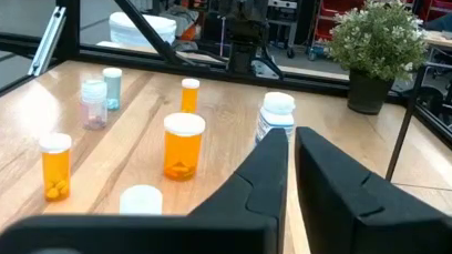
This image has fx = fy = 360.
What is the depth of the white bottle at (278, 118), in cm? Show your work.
Physical span ≈ 4.5 cm
Edges: (258, 118), (293, 118)
Span in pixels = 293 - 258 = 35 px
Depth = focal length * physical span / span in pixels = 360 * 4.5 / 35 = 46.3 cm
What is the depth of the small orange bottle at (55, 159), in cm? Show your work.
Physical span ≈ 6.5 cm
Edges: (55, 133), (55, 200)
Span in pixels = 200 - 133 = 67 px
Depth = focal length * physical span / span in pixels = 360 * 6.5 / 67 = 34.9 cm
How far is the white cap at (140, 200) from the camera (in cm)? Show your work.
Physical span ≈ 3.1 cm
Edges: (120, 200), (162, 200)
Span in pixels = 162 - 120 = 42 px
Depth = focal length * physical span / span in pixels = 360 * 3.1 / 42 = 26.6 cm
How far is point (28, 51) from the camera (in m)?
0.741
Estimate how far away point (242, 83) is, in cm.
76.2
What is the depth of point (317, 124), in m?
0.614
